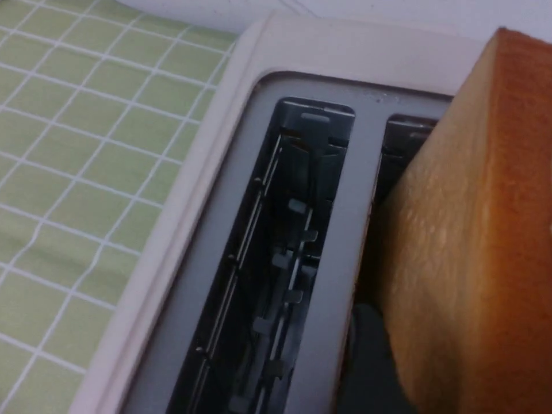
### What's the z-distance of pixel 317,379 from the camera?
Roughly 14.8 cm from the viewpoint.

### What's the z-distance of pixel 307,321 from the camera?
Roughly 15.8 cm from the viewpoint.

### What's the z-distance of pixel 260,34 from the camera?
Roughly 22.6 cm from the viewpoint.

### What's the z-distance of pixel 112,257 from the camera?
Roughly 35.1 cm from the viewpoint.

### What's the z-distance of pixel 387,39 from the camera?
Roughly 22.3 cm from the viewpoint.

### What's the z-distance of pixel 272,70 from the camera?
Roughly 21.3 cm from the viewpoint.

